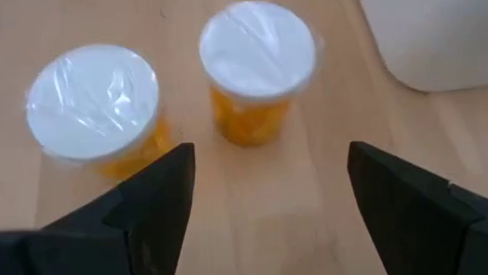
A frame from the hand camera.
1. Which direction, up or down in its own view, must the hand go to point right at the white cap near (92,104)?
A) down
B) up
B)
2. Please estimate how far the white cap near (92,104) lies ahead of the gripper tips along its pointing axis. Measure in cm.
1.1 cm
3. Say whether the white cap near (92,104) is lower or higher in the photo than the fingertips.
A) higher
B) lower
A)
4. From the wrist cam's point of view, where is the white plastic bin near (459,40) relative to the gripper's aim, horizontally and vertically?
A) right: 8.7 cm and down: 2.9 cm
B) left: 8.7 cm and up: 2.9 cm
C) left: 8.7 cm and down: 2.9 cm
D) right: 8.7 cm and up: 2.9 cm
D)
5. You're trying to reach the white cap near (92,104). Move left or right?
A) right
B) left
B)
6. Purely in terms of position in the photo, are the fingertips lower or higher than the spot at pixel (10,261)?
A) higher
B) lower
A)
